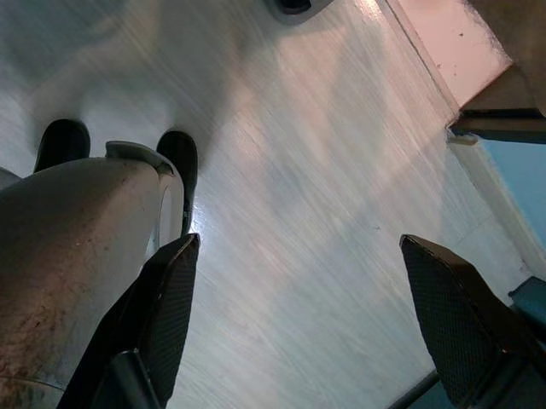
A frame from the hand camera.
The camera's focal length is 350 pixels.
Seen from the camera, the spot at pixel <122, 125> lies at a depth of 55.9 centimetres.
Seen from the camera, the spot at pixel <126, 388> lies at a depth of 6.7 centimetres.
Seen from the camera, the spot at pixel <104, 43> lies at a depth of 52.6 centimetres.
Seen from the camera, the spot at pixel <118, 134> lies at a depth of 56.1 centimetres.
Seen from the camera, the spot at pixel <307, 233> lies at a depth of 66.6 centimetres.
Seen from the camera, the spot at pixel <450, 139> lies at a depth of 67.3 centimetres.
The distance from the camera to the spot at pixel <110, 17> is 51.9 centimetres.
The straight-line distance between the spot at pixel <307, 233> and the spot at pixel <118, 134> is 37.7 centimetres.
